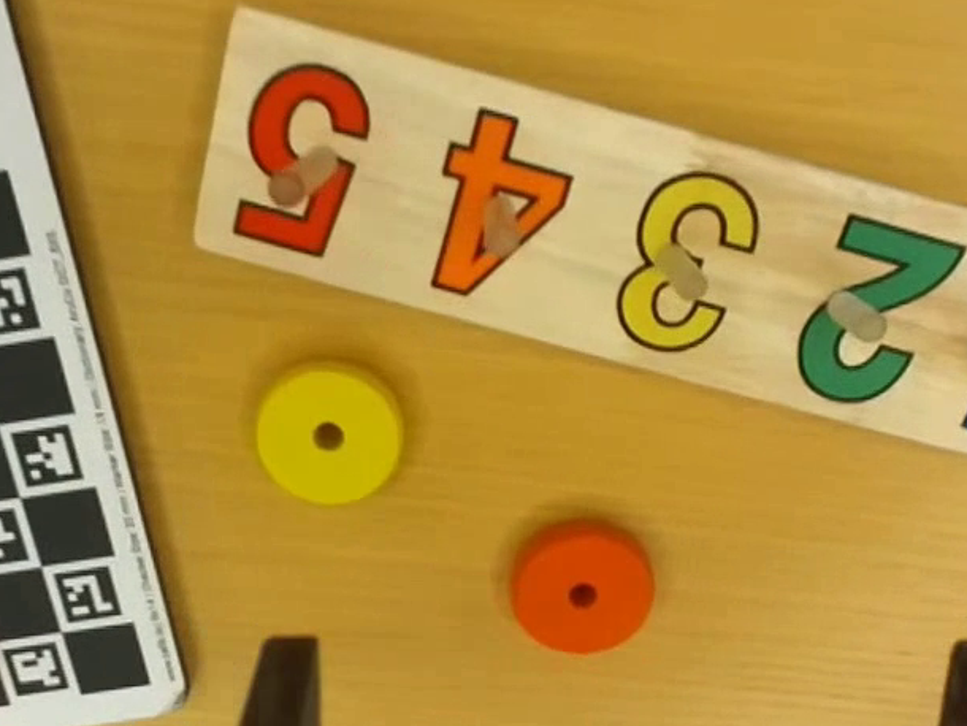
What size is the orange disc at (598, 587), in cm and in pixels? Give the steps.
Actual size ≈ 3.7 cm
Endpoints: (511, 587), (653, 587)
Size in pixels = 653 - 511 = 142 px
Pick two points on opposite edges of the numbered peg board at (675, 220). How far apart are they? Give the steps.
Actual size ≈ 5.3 cm
Endpoints: (636, 366), (699, 135)
Size in pixels = √((699 - 636)² + (366 - 135)²) = 239 px
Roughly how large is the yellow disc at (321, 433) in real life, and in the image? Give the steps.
Actual size ≈ 3.6 cm
Endpoints: (257, 433), (401, 433)
Size in pixels = 401 - 257 = 144 px
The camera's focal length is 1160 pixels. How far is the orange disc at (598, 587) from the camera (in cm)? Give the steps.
Depth = focal length · actual size / size in pixels = 1160 · 3.7 / 142 = 30.2 cm
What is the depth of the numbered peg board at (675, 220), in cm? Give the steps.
Depth = focal length · actual size / size in pixels = 1160 · 5.3 / 239 = 25.7 cm
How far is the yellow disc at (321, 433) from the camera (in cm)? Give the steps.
Depth = focal length · actual size / size in pixels = 1160 · 3.6 / 144 = 29.0 cm
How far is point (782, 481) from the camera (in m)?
0.301
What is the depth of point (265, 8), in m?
0.260
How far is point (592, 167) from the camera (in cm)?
25.9
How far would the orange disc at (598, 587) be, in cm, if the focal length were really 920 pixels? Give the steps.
Depth = focal length · actual size / size in pixels = 920 · 3.7 / 142 = 24.0 cm
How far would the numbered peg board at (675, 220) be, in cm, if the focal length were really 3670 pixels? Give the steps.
Depth = focal length · actual size / size in pixels = 3670 · 5.3 / 239 = 81.4 cm
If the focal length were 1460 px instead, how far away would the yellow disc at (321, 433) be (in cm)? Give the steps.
Depth = focal length · actual size / size in pixels = 1460 · 3.6 / 144 = 36.5 cm
